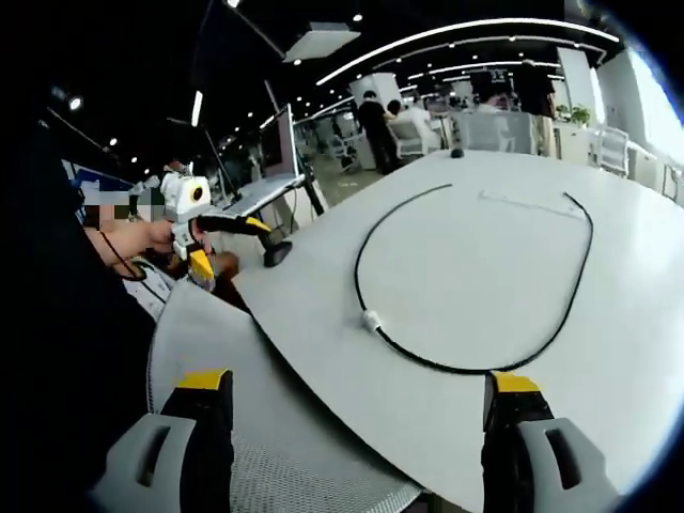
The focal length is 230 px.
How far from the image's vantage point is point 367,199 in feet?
2.385

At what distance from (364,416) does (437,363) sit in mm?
104

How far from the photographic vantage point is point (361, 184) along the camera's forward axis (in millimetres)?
3340

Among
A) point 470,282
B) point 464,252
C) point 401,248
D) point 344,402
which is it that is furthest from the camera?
point 401,248

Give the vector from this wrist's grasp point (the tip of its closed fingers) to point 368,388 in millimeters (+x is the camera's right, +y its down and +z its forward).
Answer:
(16, 84, 115)

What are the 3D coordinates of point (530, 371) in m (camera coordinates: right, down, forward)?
(0.203, 0.120, 0.176)

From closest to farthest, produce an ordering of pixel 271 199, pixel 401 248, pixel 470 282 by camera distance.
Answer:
1. pixel 470 282
2. pixel 401 248
3. pixel 271 199

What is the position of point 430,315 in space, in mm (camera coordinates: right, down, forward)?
(109, 70, 297)

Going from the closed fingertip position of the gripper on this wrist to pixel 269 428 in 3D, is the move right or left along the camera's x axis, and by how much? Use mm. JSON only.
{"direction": "left", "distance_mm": 97}

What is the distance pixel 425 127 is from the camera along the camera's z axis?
7.424ft

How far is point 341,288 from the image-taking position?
0.407m

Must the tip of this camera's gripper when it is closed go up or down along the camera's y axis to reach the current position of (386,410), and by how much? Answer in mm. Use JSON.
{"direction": "down", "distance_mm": 98}

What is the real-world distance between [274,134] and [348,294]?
67.9cm

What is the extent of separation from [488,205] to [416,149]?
2449 mm

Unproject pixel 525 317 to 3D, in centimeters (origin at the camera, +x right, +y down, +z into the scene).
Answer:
(23.1, 7.0, 23.1)

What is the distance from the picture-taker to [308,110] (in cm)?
432.4

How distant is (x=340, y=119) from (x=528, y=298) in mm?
5303

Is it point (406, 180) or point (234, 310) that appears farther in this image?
point (406, 180)

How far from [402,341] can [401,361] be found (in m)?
0.031

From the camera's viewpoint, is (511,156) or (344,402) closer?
(344,402)

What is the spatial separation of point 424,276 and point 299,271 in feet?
0.893

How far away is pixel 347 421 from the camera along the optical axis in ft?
0.694

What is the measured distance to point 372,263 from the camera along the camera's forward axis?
1.439 feet

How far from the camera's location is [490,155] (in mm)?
804

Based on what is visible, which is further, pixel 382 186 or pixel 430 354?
pixel 382 186

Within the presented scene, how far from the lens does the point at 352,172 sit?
13.488 feet

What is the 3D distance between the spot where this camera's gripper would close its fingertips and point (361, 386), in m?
0.146
